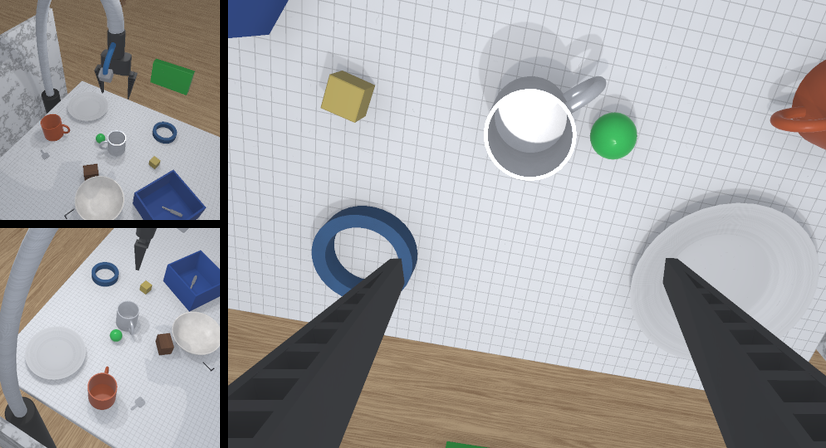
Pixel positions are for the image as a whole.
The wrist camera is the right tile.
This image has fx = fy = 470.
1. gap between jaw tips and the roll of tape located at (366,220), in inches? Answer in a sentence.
The roll of tape located at (366,220) lies roughly 14.2in from the fingertips.
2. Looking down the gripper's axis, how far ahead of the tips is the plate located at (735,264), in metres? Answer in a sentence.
The fingertips would draw even with the plate located at (735,264) after a forward move of 0.321m.
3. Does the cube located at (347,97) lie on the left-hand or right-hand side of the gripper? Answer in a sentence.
Relative to my fingers, the cube located at (347,97) is on my left.
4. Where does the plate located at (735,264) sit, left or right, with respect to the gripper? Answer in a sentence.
Aligning the TCP with the plate located at (735,264) requires a shift to the right.
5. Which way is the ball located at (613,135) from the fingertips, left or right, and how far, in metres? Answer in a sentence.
Laterally, the ball located at (613,135) lies away from the gripper tips by 0.069m right.
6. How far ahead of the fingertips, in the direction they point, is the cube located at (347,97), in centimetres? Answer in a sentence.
The forward distance from the fingertips along the approach axis to the cube located at (347,97) is 29.0cm.
